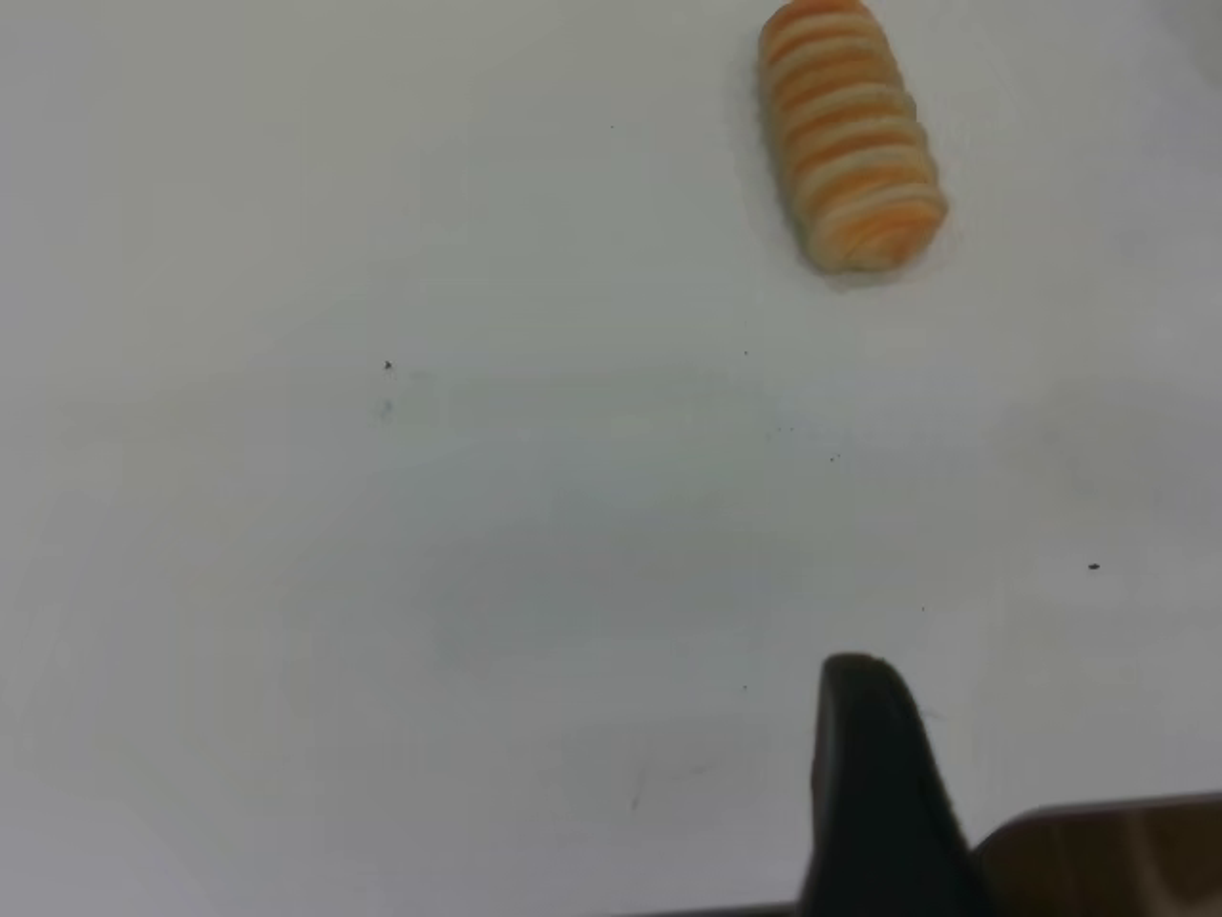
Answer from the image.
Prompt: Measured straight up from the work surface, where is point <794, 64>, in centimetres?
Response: Roughly 3.3 centimetres.

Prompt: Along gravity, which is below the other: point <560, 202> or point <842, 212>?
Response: Point <560, 202>.

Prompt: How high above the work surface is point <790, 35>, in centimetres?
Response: Roughly 3.2 centimetres.

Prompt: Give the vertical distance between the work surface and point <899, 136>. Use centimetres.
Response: Roughly 3.8 centimetres.

